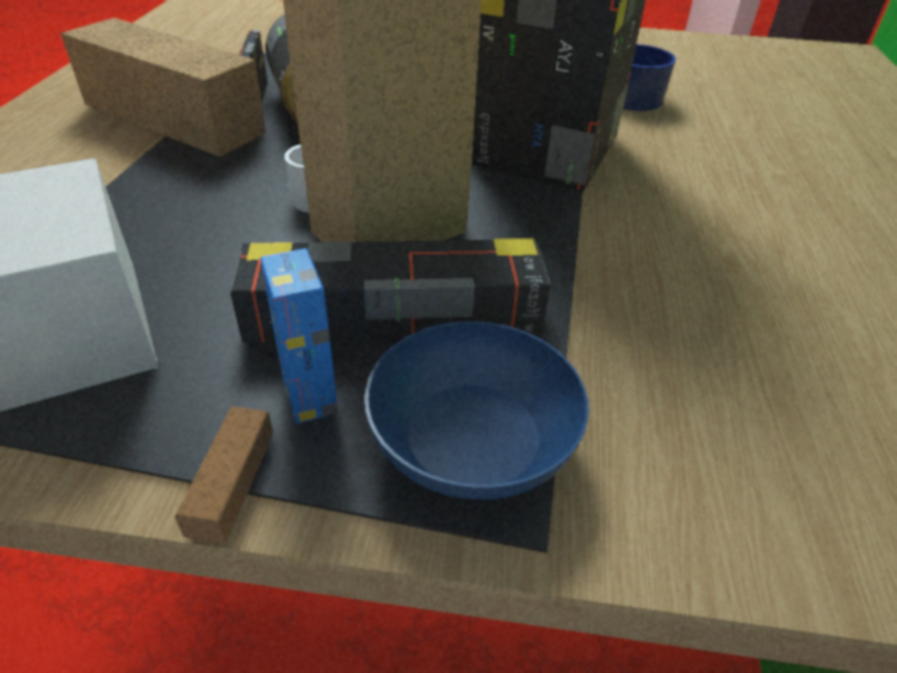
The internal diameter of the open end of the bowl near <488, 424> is 10.4 cm.
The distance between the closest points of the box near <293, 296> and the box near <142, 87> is 27.4 cm.
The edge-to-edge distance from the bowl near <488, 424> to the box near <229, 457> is 4.9 cm.
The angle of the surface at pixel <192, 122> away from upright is 0°.
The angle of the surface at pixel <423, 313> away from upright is 0°.
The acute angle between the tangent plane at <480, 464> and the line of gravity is 90°.
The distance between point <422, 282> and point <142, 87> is 35.3 cm.
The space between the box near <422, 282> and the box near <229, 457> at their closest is 6.5 cm.
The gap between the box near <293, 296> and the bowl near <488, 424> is 1.9 cm.
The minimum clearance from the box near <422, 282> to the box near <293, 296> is 2.5 cm.
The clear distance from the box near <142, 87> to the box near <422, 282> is 19.1 cm.
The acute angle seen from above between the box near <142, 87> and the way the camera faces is 59°.
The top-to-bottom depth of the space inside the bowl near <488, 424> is 2.9 cm.
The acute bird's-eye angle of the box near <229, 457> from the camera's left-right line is 82°.
